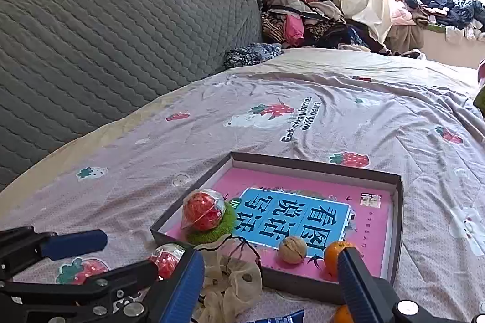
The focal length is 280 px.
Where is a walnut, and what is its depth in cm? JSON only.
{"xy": [292, 250], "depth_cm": 30.2}
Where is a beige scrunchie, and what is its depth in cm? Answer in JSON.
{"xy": [228, 291], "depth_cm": 23.5}
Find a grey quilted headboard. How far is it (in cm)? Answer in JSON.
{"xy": [70, 54], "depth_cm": 63.8}
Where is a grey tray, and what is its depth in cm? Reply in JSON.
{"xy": [399, 218], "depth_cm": 33.6}
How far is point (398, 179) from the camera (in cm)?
40.0
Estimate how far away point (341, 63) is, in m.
1.258
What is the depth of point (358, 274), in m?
0.097
